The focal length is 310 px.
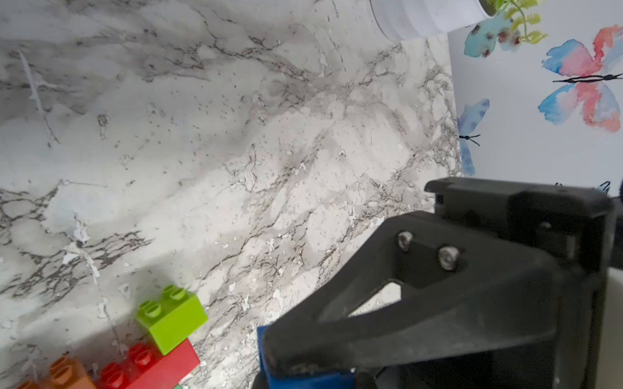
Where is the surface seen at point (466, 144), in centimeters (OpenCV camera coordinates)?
(31.8, -9.4, 64.6)

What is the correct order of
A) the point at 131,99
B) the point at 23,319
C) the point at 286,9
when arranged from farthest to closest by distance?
the point at 286,9 > the point at 131,99 > the point at 23,319

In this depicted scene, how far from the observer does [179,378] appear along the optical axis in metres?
0.183

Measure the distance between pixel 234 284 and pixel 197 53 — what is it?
17.1 centimetres

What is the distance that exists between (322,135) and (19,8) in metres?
0.235

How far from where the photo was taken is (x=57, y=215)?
17.2 cm

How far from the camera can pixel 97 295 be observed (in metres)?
0.183

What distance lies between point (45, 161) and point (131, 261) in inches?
2.80

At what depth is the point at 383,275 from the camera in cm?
11.7

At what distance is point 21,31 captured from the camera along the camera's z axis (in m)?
0.167

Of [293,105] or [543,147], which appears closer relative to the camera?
[293,105]

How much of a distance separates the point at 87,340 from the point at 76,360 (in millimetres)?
14

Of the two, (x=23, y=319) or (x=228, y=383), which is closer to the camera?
(x=23, y=319)

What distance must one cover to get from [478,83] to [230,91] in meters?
0.536

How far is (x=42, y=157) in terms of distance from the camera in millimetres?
169

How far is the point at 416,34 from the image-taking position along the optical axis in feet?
1.312

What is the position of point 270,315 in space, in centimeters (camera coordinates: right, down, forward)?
(-3.7, 10.3, 27.2)

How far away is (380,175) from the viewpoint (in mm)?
402

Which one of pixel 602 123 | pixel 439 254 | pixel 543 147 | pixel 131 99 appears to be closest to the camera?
pixel 439 254

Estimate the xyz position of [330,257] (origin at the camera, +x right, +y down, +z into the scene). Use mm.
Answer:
(21, 65, 330)

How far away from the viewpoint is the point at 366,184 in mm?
381

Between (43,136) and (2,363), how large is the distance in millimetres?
114

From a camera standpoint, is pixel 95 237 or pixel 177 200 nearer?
pixel 95 237
